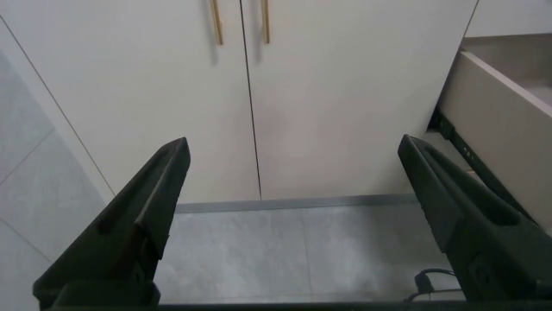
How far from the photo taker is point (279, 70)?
536mm

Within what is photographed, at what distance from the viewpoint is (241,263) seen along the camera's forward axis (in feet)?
2.614

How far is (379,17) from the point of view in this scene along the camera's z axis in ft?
1.561

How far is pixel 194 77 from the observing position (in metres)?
0.538

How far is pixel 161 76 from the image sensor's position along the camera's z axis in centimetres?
53.4

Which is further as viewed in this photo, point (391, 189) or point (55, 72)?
point (391, 189)

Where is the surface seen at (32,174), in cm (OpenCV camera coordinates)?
(-47.7, 3.0, 54.1)

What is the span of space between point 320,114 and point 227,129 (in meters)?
0.211

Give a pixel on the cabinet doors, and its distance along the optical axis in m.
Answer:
[345,87], 0.568 m

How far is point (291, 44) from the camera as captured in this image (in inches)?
19.74

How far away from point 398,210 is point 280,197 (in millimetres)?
406

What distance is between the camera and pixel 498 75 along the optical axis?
1.534 feet

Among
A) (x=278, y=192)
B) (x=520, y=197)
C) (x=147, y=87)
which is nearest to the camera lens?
(x=520, y=197)

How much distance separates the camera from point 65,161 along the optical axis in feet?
2.061

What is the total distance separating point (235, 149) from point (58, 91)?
14.84 inches

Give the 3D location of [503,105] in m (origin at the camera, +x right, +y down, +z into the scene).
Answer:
(0.381, -0.089, 0.452)

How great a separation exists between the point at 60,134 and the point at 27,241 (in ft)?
0.759

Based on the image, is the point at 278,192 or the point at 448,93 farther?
the point at 278,192
